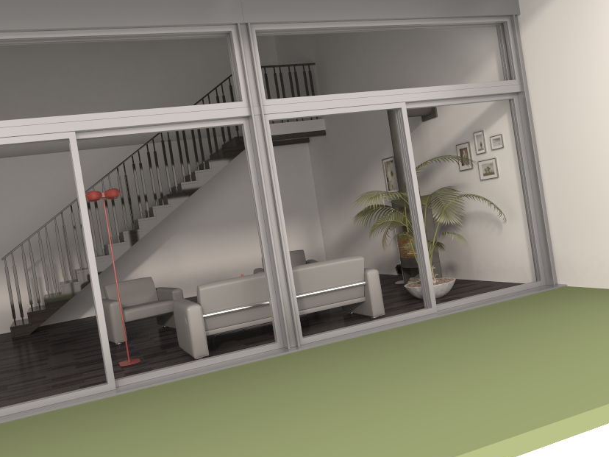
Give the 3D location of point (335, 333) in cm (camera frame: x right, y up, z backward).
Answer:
(30, -102, -631)

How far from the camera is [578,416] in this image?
3.33 m

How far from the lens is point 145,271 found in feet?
40.3

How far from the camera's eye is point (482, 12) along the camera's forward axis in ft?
22.9

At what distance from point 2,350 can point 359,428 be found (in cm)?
721

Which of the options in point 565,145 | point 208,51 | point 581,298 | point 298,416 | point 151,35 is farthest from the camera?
point 208,51

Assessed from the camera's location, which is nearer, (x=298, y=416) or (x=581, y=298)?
(x=298, y=416)

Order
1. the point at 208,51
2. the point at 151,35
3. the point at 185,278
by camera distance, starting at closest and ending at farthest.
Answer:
the point at 151,35
the point at 185,278
the point at 208,51

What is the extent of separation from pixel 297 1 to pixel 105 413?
4034 mm

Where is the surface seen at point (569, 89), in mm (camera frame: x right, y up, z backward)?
(2758, 1447, -6672)

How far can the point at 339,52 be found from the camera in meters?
11.5

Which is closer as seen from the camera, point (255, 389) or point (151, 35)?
point (255, 389)

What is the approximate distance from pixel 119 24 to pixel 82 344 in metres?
4.65

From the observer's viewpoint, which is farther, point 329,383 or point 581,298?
point 581,298

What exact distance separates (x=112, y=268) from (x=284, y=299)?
6.82 m

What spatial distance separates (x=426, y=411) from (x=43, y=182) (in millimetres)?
9744

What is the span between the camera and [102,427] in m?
4.55

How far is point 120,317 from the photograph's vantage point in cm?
807

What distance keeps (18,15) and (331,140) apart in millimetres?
7612

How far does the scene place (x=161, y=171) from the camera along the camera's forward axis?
12.5 meters

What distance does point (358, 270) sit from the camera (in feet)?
22.9

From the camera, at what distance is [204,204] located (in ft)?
41.8

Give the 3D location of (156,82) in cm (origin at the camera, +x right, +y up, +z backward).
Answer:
(-305, 301, -1347)
